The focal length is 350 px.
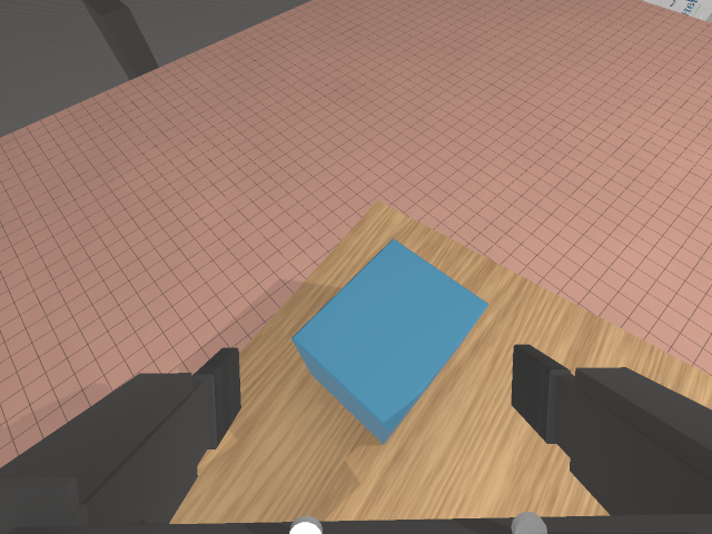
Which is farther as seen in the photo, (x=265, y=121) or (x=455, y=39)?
(x=455, y=39)

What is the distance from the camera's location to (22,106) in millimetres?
1883

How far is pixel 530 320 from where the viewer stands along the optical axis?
212mm

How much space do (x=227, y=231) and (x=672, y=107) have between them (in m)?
0.395

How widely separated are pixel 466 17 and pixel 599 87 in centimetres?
17.2

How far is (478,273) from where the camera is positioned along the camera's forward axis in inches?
9.07

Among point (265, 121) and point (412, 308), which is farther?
point (265, 121)

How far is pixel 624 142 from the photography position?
11.40 inches

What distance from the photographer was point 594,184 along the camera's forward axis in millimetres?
268

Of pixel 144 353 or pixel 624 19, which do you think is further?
pixel 624 19

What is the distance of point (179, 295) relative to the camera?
22.9cm

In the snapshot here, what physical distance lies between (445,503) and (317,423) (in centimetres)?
7.2

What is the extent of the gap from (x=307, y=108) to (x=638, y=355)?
311mm

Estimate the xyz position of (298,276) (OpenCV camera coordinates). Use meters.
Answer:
(-0.038, 0.006, 0.233)

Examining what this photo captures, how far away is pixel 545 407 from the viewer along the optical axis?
113 millimetres

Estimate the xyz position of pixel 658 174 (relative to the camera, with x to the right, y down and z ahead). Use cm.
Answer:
(23.3, -7.2, 27.1)

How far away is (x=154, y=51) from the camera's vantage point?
212.9 centimetres
